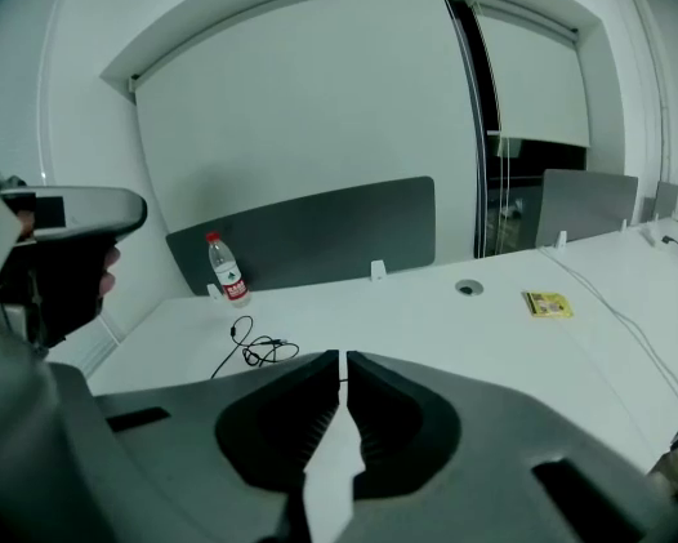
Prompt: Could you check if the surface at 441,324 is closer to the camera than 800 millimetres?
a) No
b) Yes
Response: b) Yes

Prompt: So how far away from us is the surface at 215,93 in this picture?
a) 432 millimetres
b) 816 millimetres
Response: a) 432 millimetres

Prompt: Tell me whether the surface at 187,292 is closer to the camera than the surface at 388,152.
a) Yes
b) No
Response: b) No

